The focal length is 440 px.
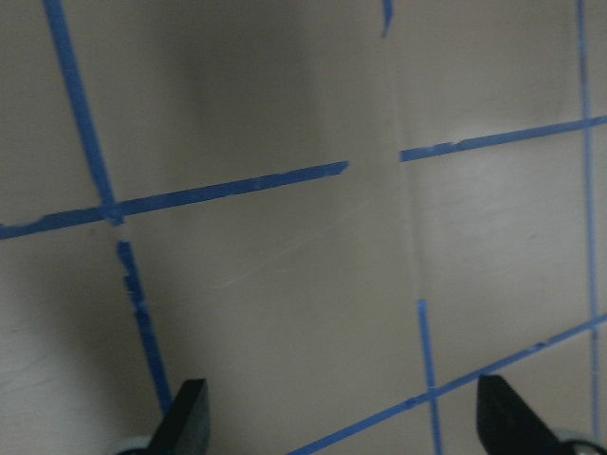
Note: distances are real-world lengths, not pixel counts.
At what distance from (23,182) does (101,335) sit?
0.12m

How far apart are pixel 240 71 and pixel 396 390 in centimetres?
29.8

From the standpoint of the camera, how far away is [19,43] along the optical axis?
287 mm

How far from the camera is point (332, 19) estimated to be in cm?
32.3

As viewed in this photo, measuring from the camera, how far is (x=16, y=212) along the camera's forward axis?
1.004ft

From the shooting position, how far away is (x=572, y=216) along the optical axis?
0.40 metres

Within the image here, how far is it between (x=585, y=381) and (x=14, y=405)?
511mm

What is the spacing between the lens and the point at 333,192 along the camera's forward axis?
1.137ft

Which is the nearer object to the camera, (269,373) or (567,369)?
(269,373)

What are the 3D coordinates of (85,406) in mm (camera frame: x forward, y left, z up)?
(340, 172, -140)

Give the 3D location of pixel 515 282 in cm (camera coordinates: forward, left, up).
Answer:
(39.9, -18.9, -5.0)

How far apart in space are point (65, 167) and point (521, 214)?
0.37 meters

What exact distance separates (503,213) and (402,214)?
9.5 cm

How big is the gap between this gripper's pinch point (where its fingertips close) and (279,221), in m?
0.20

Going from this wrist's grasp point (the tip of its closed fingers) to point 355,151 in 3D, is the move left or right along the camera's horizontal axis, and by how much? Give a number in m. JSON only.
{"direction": "right", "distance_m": 0.025}

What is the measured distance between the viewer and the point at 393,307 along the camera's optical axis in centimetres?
37.6

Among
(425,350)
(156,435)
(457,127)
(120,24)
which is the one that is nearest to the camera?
(156,435)

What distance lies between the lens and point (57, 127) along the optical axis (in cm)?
30.1

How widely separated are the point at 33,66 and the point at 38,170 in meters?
0.07

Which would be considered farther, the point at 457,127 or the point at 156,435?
the point at 457,127

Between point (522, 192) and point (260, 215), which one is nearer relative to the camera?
point (260, 215)

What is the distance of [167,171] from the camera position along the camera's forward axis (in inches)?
12.59

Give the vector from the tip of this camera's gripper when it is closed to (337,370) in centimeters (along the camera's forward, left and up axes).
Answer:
(21.5, -1.3, -6.4)

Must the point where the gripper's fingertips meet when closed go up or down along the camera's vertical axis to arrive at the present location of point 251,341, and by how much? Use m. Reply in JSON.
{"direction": "down", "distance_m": 0.035}

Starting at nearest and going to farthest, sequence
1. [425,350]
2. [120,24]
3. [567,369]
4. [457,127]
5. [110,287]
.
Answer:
[120,24], [110,287], [457,127], [425,350], [567,369]

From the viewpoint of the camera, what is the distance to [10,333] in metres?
0.32

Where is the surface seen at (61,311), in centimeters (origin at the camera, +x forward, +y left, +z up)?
(32.4, 18.2, -6.3)
